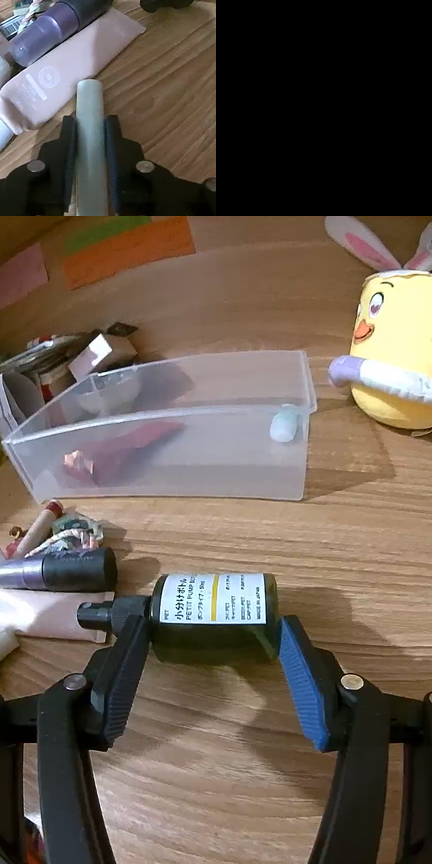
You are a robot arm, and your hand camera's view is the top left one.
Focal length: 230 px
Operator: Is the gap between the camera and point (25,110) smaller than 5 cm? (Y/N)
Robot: N
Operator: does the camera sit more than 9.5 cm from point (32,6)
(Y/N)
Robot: Y
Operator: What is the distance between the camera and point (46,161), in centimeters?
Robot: That's 8.7 cm.
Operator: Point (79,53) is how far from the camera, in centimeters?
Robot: It's 14.1 cm away.
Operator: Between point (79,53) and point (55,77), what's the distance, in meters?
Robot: 0.023 m
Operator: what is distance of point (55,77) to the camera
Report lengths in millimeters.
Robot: I'd estimate 132 mm.
